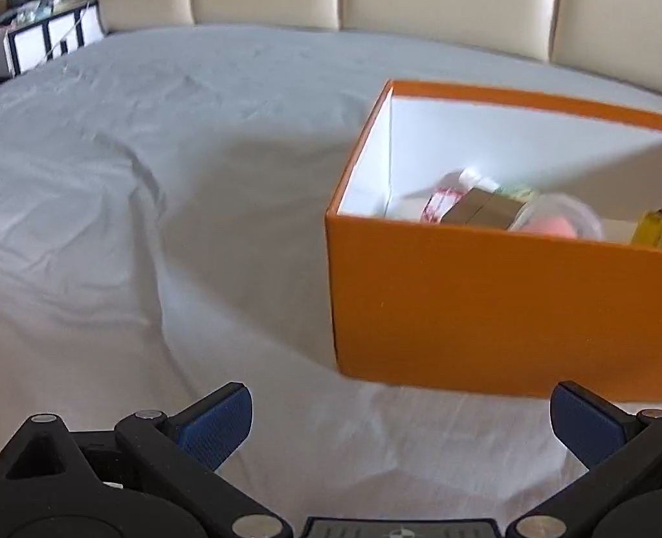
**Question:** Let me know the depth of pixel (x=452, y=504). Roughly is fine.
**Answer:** 222mm, roughly.

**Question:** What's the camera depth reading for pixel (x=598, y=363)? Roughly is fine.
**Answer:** Pixel (x=598, y=363) sits about 233mm away.

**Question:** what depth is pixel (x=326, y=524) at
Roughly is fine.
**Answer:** 62mm.

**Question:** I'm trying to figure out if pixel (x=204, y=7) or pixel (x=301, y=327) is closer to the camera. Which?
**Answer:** Pixel (x=301, y=327), it seems.

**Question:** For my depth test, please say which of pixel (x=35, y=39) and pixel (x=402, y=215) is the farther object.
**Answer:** Pixel (x=35, y=39), by depth.

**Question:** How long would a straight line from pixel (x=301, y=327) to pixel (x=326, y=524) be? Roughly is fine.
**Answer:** Looks like 263mm.

